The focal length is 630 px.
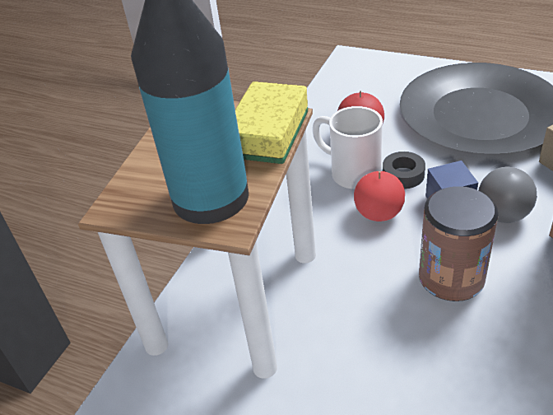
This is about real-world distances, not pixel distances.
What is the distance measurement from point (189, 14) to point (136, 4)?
2.060m

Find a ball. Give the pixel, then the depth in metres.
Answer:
[510, 193], 0.724 metres

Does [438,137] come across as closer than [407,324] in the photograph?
No

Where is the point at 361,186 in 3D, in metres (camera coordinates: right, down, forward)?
(0.105, -0.026, 0.769)

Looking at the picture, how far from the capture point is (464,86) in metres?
0.991

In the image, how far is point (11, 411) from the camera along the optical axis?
155.1 centimetres

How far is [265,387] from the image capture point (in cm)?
63.5

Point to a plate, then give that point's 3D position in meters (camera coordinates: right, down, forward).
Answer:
(482, 107), at (0.313, -0.152, 0.947)

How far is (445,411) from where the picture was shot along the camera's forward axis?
59.6cm

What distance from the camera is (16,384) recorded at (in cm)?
157.3

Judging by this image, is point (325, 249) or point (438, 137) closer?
point (325, 249)

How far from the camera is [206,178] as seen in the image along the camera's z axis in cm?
49.2

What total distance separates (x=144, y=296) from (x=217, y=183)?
0.590 feet

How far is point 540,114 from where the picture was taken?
2.991ft

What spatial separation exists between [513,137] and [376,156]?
0.216m

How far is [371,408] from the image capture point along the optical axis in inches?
23.86

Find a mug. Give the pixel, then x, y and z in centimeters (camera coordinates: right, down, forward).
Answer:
(350, 148), at (9.4, -7.5, 79.9)

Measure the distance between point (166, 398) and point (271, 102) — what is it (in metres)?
0.314

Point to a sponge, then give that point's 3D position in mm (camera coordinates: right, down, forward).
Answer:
[271,120], at (-5, -79, 575)

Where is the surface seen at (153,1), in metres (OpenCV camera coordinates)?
(-0.081, -0.136, 0.418)
